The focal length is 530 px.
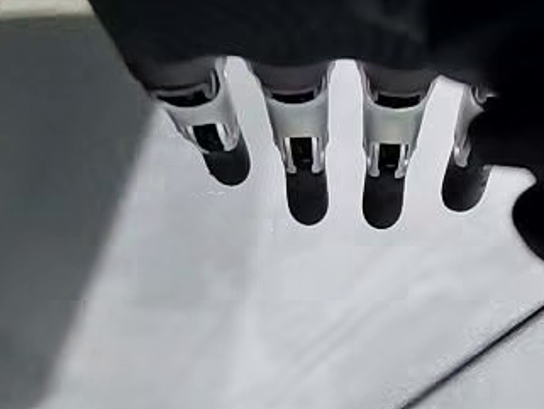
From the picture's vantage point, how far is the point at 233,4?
8.3 cm

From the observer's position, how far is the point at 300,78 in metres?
0.117

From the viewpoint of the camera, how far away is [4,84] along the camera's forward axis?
213 mm

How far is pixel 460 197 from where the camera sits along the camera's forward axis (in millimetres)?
153

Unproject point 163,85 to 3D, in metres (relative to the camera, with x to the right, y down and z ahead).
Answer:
(-0.021, -0.023, 0.119)

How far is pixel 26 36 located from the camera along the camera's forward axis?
0.673 feet

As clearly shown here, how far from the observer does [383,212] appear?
168 millimetres

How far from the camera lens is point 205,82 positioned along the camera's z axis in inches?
4.85

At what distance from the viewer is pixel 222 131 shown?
148mm

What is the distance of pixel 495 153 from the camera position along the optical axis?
0.069m
